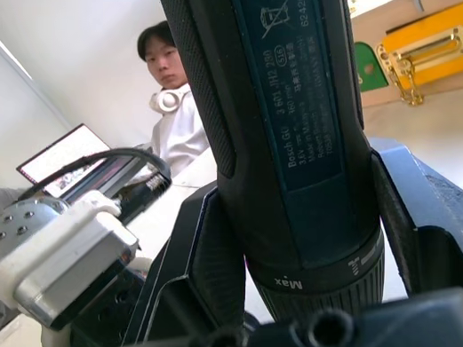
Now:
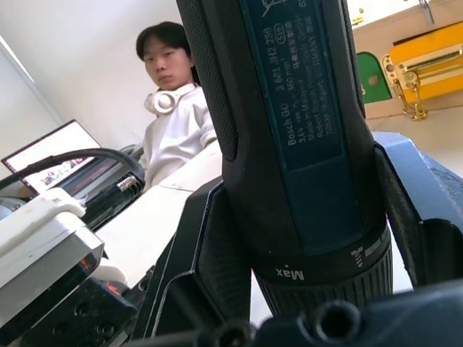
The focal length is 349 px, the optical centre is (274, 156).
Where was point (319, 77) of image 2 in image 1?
moved
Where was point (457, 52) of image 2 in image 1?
[448, 37]
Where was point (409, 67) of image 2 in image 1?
[402, 54]
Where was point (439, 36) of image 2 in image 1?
[430, 23]
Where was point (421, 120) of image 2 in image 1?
[418, 105]
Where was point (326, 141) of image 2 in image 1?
moved
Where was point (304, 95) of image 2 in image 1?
moved
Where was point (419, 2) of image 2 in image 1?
out of view
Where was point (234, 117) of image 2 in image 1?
moved
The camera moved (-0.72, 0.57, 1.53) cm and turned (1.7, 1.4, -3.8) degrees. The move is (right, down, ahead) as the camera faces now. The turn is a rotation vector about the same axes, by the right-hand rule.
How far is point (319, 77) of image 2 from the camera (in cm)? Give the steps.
In image 1: it moved, so can't triangulate
Depth ≈ 6.6 cm
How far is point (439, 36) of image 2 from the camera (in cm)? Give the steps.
In image 1: (430, 23)
Lens distortion: small
With the camera's turn undone = (430, 23) rotated by (-1.7, -1.4, 3.8) degrees = (426, 46)
Disparity in x = 426 − 439 = -13 px
Pixels from centre = 426 − 274 = 152 px
Depth = (focal length × move right − pixels from centre × move ahead) / disparity = (349 × (-0.72) − 152 × 1.53) / (-13) = (-251.28 − 232.56) / (-13) = -483.84 / (-13) = 37.2 cm
